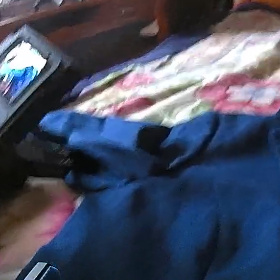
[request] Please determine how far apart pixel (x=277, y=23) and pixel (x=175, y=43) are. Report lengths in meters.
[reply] Just about 0.500 meters.
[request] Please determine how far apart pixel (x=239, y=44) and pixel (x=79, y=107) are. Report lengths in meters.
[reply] Just about 0.644 meters.
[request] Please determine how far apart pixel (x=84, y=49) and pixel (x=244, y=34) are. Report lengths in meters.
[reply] Just about 0.730 meters.
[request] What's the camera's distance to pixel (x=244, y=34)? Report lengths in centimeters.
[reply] The camera is 113.5 centimeters from pixel (x=244, y=34).
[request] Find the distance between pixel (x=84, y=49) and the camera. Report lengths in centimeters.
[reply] It's 139.3 centimeters away.
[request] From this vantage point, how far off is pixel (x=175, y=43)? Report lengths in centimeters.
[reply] Its depth is about 111.2 centimeters.
